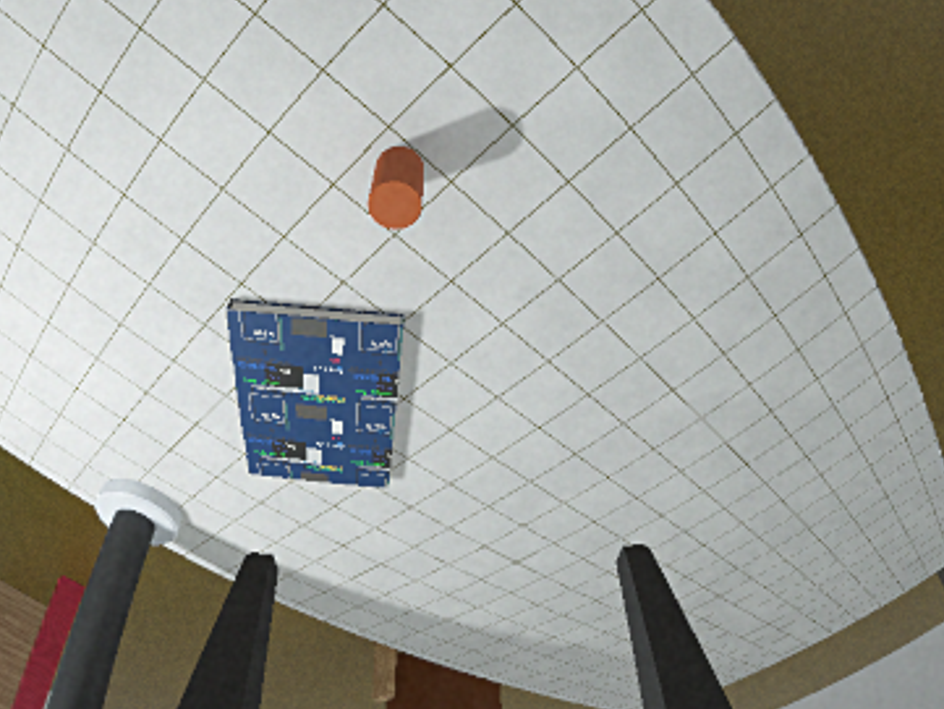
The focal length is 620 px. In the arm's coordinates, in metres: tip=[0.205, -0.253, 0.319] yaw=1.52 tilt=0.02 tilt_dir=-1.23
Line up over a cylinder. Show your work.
Cylinder: pixel (396, 189)
Where the gripper would land: (438, 108)
Offset right in the image ≈ -0.022 m
Offset up in the image ≈ -0.027 m
Image right, in the arm's axes = (cos(yaw), sin(yaw)) = (cos(1.52), sin(1.52)) = (0.051, 0.999)
Image up, in the arm's axes = (-sin(yaw), cos(yaw)) = (-0.999, 0.051)
Move = offset right × image right + offset up × image up = -0.022 × (0.051, 0.999) + (-0.027) × (-0.999, 0.051) = (0.026, -0.023) m
Target = tip + move = (0.205, -0.253) + (0.026, -0.023) = (0.231, -0.276) m
Distance to move = √(0.026² + (-0.023)²) = 0.035 m
Lined up before moving (within 0.02 m)? 0.035 ≥ 0.02, so no
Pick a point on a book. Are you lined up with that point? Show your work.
Book: pixel (315, 391)
Where the gripper would land: (438, 108)
Offset right in the image ≈ -0.090 m
Offset up in the image ≈ -0.201 m
Image right, in the arm's axes = (cos(yaw), sin(yaw)) = (cos(1.52), sin(1.52)) = (0.051, 0.999)
Image up, in the arm's axes = (-sin(yaw), cos(yaw)) = (-0.999, 0.051)
Move = offset right × image right + offset up × image up = -0.090 × (0.051, 0.999) + (-0.201) × (-0.999, 0.051) = (0.196, -0.100) m
Target = tip + move = (0.205, -0.253) + (0.196, -0.100) = (0.401, -0.353) m
Distance to move = √(0.196² + (-0.100)²) = 0.220 m
Lined up (within 0.02 m)? 0.220 ≥ 0.02, so no
